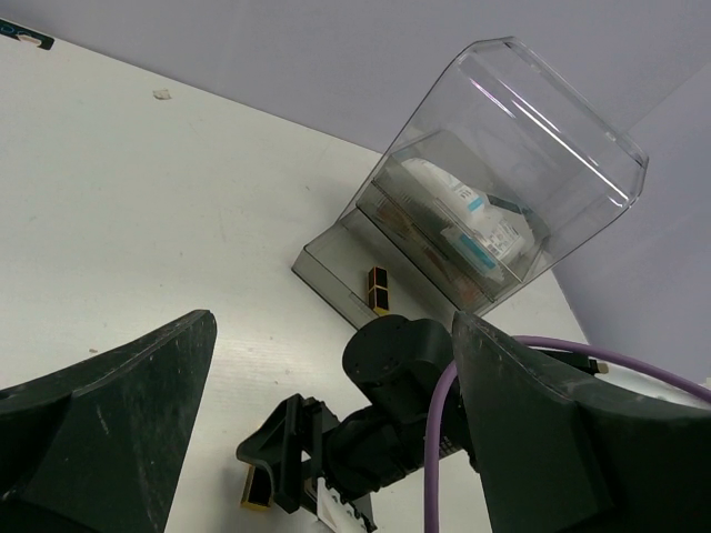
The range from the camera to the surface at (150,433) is 0.10 m.
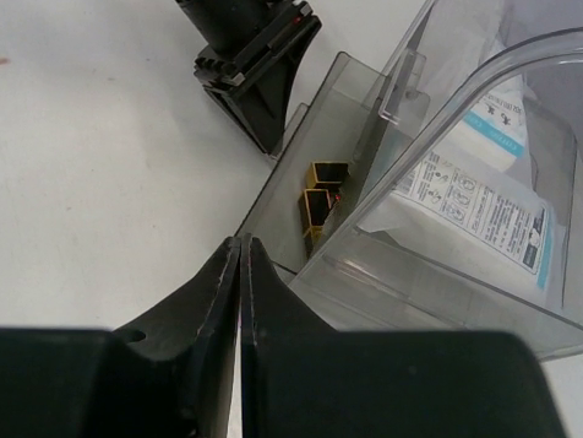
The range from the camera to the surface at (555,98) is 0.39 m.
